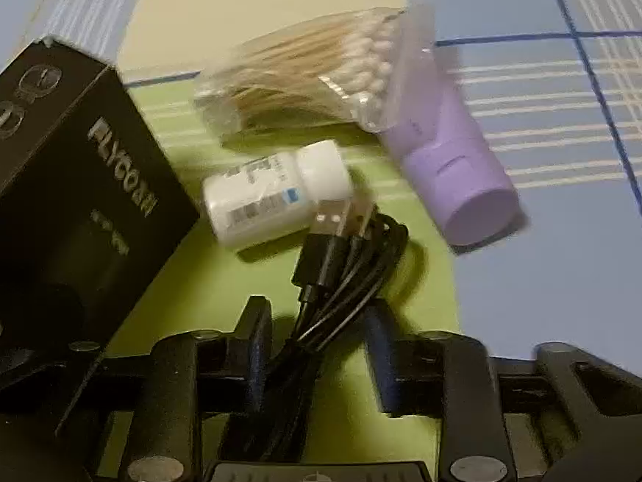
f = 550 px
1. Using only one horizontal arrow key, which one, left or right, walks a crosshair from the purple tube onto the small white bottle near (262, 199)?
left
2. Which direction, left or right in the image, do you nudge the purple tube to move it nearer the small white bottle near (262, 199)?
left
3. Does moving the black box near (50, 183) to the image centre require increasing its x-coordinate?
yes
